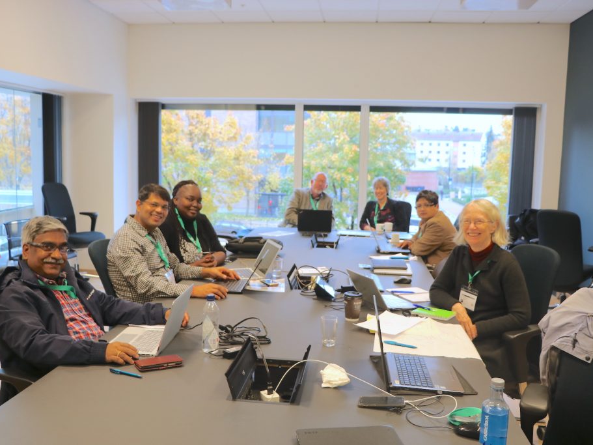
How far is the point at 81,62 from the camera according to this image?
6.21 metres

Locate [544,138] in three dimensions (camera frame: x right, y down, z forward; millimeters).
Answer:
(3093, -1047, 6972)

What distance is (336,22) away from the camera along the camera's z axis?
6.95 m

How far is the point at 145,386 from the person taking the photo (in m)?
1.92

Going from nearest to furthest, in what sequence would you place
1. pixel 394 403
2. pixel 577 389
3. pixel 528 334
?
pixel 394 403 → pixel 577 389 → pixel 528 334

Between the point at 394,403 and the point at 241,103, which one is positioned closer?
the point at 394,403

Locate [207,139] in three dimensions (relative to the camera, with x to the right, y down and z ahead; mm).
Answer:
(-1226, -1144, 7651)

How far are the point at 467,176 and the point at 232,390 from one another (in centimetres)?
626

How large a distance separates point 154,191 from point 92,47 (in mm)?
4018

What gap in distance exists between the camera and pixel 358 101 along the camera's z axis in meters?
7.25

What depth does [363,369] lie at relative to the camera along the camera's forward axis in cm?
213

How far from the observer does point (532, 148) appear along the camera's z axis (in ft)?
23.6

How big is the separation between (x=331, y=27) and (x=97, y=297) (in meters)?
5.33

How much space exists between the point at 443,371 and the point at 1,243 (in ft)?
17.6

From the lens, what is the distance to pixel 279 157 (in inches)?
299

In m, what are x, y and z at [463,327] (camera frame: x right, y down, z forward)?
(0.85, 0.54, 2.85)

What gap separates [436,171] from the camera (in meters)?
7.47

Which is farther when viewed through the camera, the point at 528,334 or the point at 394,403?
the point at 528,334

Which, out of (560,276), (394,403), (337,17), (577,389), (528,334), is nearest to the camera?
(394,403)

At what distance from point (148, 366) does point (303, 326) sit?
0.82 m

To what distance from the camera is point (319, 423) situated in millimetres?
1690

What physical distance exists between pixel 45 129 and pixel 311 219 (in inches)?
138

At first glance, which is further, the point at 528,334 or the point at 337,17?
the point at 337,17
